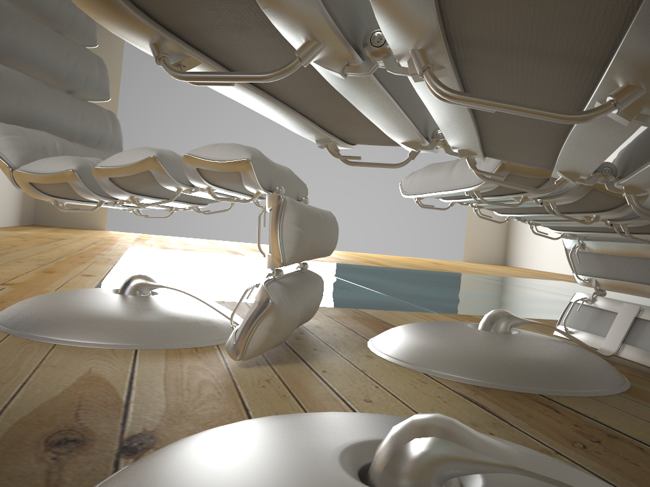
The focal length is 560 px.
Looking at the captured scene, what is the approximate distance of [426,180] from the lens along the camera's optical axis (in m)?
1.30

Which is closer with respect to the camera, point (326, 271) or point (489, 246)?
point (326, 271)

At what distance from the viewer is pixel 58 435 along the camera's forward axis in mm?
605

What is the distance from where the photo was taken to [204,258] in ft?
11.4

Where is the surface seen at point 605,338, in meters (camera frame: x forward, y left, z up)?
(1.34, -0.67, -0.27)

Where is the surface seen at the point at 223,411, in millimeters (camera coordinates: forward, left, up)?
(731, 132, -241)

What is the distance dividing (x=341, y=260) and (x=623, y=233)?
370 centimetres

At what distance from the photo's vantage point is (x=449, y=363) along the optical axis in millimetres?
1052

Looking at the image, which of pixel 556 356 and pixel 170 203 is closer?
pixel 556 356

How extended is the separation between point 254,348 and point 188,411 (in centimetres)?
24

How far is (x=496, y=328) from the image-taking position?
1218 mm

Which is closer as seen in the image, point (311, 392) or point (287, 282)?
point (311, 392)

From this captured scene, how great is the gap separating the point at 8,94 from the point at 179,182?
15.4 inches

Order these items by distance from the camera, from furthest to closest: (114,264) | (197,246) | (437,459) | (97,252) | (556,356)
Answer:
(197,246), (97,252), (114,264), (556,356), (437,459)

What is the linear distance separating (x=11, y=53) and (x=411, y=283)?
2.31m

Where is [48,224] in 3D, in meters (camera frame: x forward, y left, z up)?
(6.16, 3.03, 0.02)

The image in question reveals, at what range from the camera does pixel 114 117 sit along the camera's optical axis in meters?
1.51

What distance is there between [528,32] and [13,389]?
764 mm

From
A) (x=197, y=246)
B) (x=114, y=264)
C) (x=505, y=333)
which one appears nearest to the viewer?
(x=505, y=333)

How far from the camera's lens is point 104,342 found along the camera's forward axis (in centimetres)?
101

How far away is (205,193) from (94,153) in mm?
318

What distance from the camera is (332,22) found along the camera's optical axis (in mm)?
281

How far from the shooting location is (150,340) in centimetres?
104
